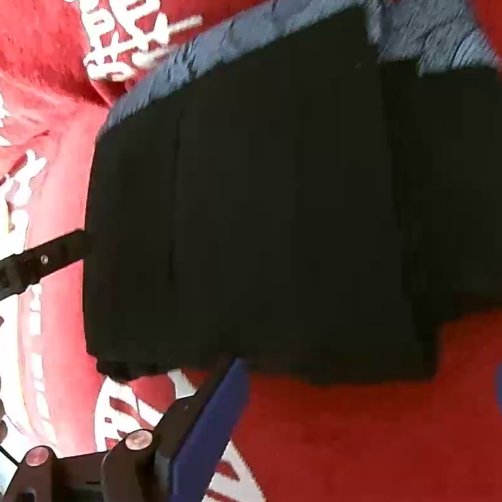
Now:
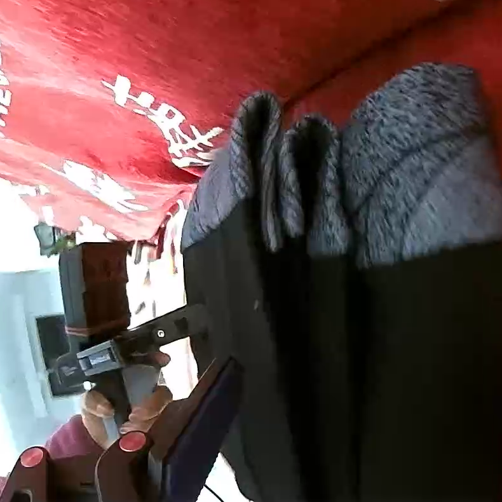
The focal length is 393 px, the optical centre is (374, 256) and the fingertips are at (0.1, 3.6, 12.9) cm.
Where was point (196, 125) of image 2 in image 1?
[170, 13]
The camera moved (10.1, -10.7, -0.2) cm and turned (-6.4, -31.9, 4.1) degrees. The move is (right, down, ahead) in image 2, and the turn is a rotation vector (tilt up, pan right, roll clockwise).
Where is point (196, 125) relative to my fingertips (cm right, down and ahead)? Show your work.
Match in image 1: (170, 13)
Lens distortion: too large to triangulate
Estimated depth ≈ 26.0 cm
Right of the camera ≈ -13.3 cm
Down from the camera ≈ -9.8 cm
Offset = (right, down, depth) - fingertips = (-13.3, -9.8, 26.0) - (0.1, 3.6, 12.9) = (-13.4, -13.4, 13.1) cm
Between the fingers? no
